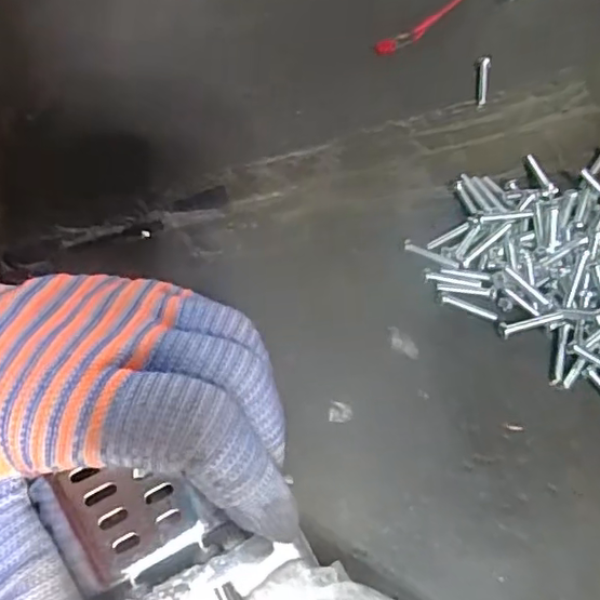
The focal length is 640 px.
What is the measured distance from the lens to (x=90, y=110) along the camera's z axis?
28.7cm

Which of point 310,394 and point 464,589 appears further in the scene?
point 310,394

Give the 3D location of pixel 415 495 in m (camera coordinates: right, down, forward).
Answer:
(0.039, 0.066, 0.216)

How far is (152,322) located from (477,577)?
13.1 cm

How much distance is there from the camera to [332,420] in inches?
8.90

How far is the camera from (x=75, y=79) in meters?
0.295

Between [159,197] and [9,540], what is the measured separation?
0.146 metres

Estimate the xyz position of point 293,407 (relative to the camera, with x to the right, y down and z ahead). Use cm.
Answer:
(-0.2, 3.8, 22.8)

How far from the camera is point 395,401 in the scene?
229mm

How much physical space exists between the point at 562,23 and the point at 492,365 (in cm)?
18.1

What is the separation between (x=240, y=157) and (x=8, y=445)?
157 mm

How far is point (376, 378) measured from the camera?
233 millimetres

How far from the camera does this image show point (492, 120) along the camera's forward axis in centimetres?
28.4

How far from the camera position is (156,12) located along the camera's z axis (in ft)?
1.028

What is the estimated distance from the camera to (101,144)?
0.278m

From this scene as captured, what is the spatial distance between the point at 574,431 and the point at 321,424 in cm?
8.9

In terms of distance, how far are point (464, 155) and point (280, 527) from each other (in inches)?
6.97

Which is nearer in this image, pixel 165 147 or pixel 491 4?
pixel 165 147

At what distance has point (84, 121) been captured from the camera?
28.4cm

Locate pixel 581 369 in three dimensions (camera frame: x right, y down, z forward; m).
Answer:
(0.101, 0.025, 0.230)

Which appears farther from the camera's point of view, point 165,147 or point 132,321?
point 165,147

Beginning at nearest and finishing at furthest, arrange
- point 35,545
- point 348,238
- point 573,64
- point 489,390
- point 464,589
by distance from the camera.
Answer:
point 35,545 < point 464,589 < point 489,390 < point 348,238 < point 573,64

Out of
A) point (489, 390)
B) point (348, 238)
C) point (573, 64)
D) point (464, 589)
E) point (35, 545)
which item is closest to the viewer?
point (35, 545)
